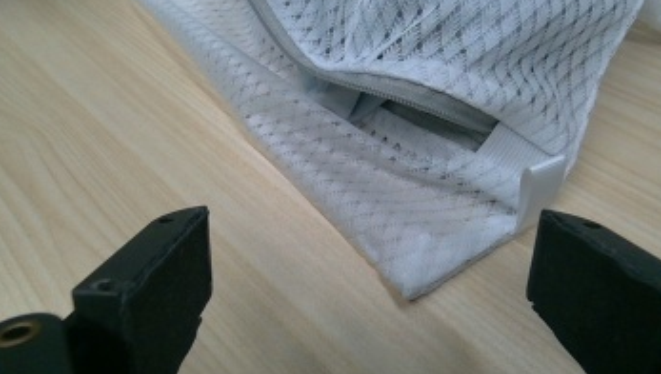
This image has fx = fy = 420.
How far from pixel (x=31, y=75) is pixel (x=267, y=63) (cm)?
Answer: About 11.4 cm
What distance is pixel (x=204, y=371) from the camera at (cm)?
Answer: About 11.8 cm
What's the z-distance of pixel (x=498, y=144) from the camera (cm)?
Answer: About 15.4 cm
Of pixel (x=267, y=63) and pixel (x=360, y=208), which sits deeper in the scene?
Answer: Pixel (x=267, y=63)
